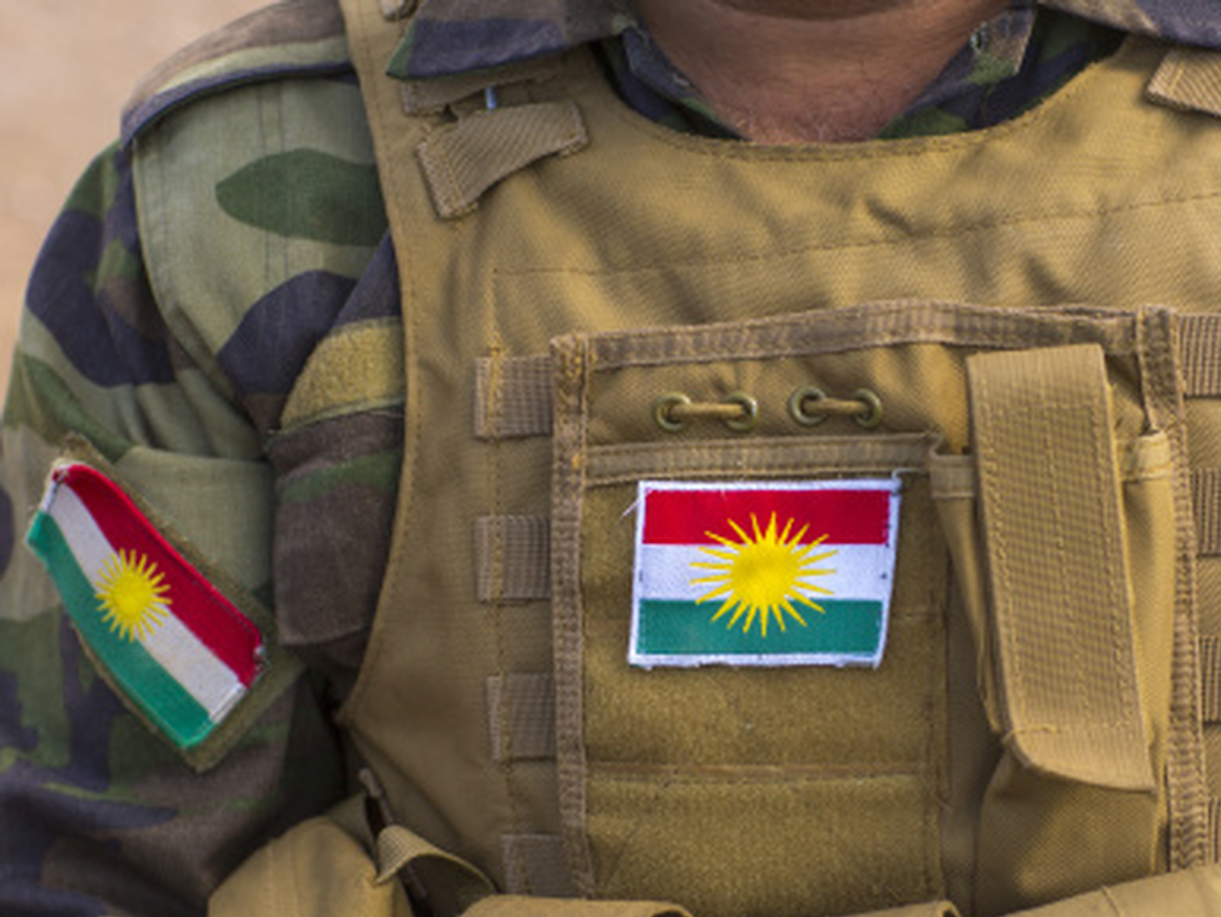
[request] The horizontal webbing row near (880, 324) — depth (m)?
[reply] about 0.973 metres
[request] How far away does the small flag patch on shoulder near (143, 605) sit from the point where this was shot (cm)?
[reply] about 105.2 centimetres
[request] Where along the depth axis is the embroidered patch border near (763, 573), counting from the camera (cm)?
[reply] about 97.9 centimetres
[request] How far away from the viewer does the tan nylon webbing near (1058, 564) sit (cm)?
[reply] about 94.2 centimetres
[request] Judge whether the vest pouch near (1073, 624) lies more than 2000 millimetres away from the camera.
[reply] no
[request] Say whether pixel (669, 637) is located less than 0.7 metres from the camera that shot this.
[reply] no
